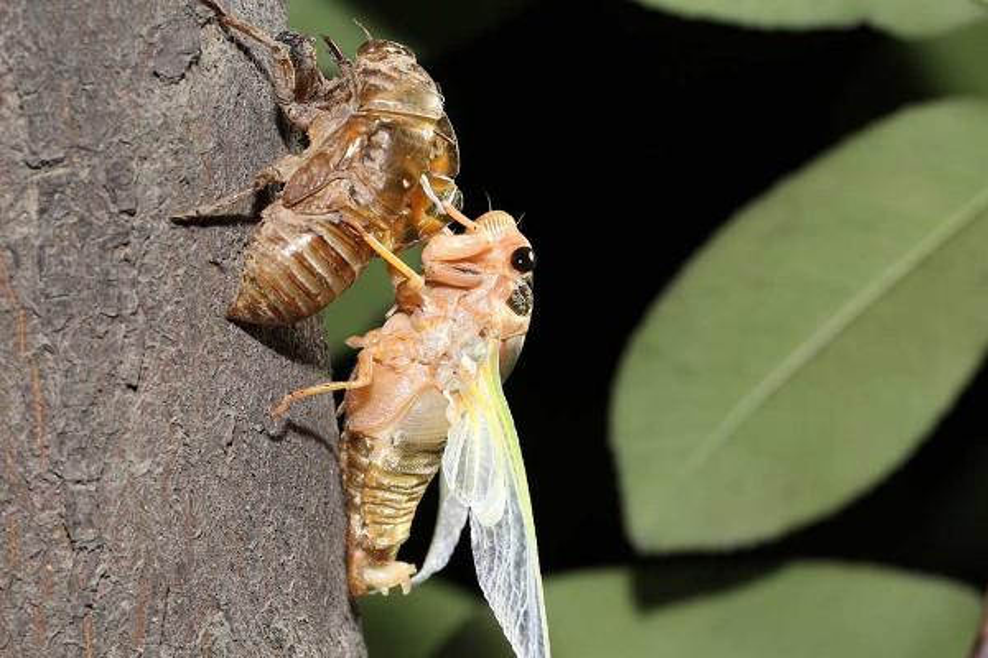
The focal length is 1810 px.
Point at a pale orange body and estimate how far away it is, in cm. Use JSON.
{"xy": [420, 384], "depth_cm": 17.8}
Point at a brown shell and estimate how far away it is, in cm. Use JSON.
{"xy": [349, 186], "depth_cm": 16.2}
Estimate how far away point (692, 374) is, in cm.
21.0
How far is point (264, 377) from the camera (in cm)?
15.4
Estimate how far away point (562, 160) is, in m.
0.241
